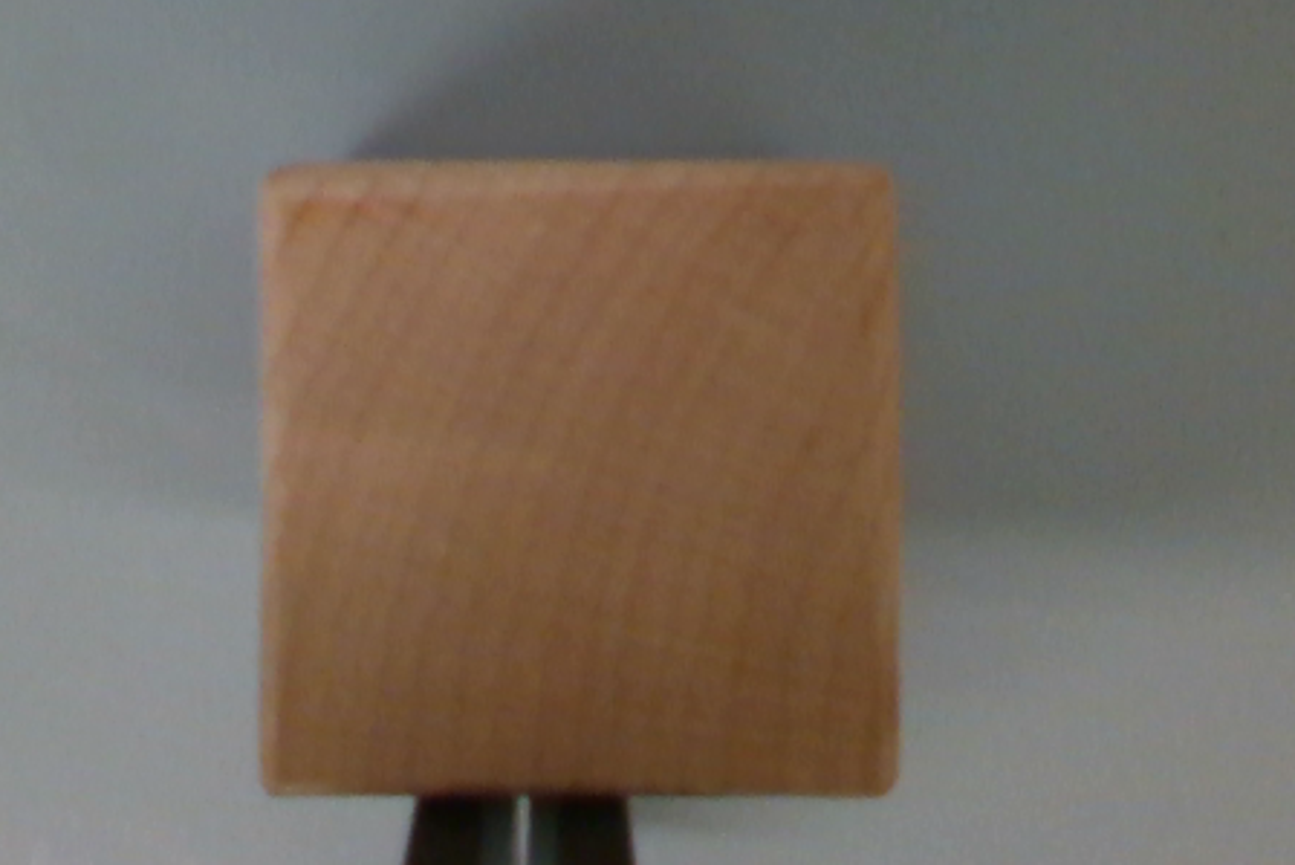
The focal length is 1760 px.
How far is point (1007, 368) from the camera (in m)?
0.16
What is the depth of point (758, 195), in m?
0.12
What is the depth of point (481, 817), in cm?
12.5
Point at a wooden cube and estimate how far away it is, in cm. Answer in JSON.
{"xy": [585, 510], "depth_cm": 11.6}
